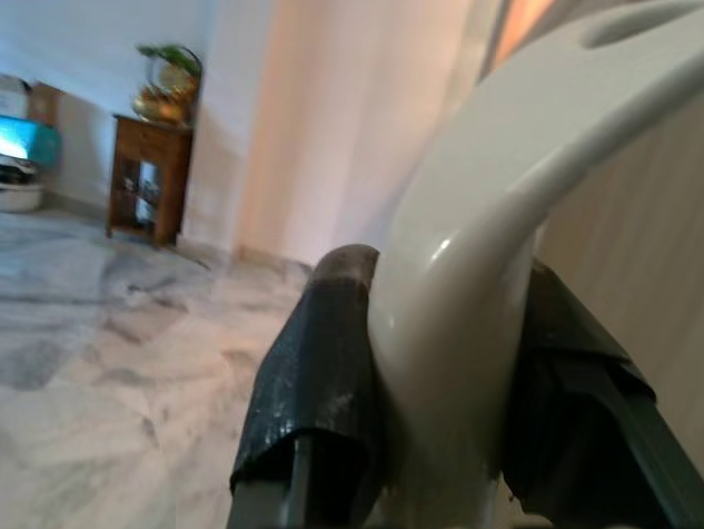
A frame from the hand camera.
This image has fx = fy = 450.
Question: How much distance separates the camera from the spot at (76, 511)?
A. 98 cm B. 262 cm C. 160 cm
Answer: A.

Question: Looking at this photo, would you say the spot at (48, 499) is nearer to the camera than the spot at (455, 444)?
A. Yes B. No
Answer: B.

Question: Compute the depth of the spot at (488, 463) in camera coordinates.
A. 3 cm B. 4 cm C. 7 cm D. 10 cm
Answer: C.

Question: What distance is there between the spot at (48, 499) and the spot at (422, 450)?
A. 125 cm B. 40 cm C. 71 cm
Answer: A.

